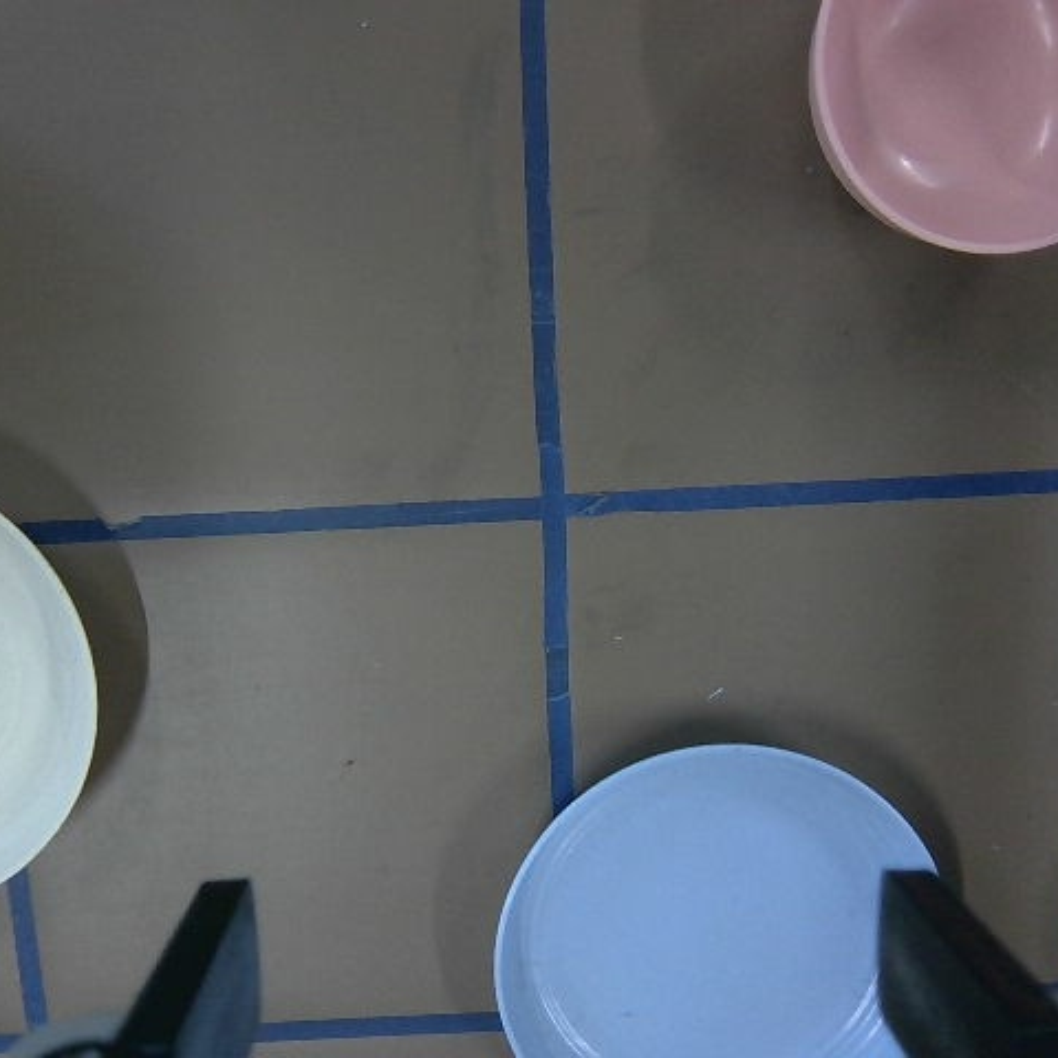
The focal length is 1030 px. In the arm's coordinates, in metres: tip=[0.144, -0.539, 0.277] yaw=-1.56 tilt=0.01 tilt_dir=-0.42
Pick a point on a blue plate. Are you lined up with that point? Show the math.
Blue plate: pixel (688, 913)
Where the gripper would land: (511, 597)
Offset right in the image ≈ 0.077 m
Offset up in the image ≈ -0.147 m
Image right, in the arm's axes = (cos(yaw), sin(yaw)) = (cos(-1.56), sin(-1.56)) = (0.011, -1.000)
Image up, in the arm's axes = (-sin(yaw), cos(yaw)) = (1.000, 0.011)
Move = offset right · image right + offset up · image up = 0.077 · (0.011, -1.000) + (-0.147) · (1.000, 0.011) = (-0.146, -0.079) m
Goal = tip + move = (0.144, -0.539) + (-0.146, -0.079) = (-0.002, -0.618) m
Distance to move = √((-0.146)² + (-0.079)²) = 0.166 m
Lined up (within 0.02 m)? 0.166 ≥ 0.02, so no
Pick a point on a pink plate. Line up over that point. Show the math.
Pink plate: pixel (992, 126)
Where the gripper would land: (511, 597)
Offset right in the image ≈ 0.194 m
Offset up in the image ≈ 0.187 m
Image right, in the arm's axes = (cos(yaw), sin(yaw)) = (cos(-1.56), sin(-1.56)) = (0.011, -1.000)
Image up, in the arm's axes = (-sin(yaw), cos(yaw)) = (1.000, 0.011)
Move = offset right · image right + offset up · image up = 0.194 · (0.011, -1.000) + 0.187 · (1.000, 0.011) = (0.189, -0.192) m
Goal = tip + move = (0.144, -0.539) + (0.189, -0.192) = (0.333, -0.731) m
Distance to move = √(0.189² + (-0.192)²) = 0.269 m
Lined up before the move (within 0.02 m)? 0.269 ≥ 0.02, so no
